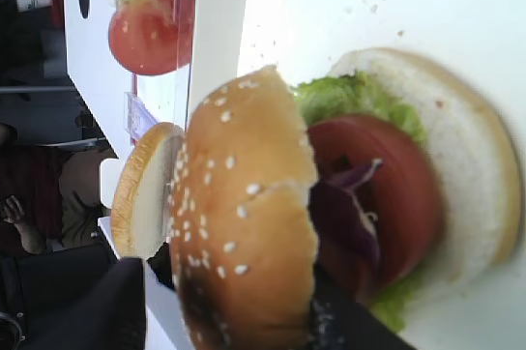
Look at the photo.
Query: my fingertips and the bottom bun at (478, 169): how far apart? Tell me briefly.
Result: Estimated at 2.9 in.
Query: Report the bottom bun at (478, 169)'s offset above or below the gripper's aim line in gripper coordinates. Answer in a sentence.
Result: Move 1.1 in up.
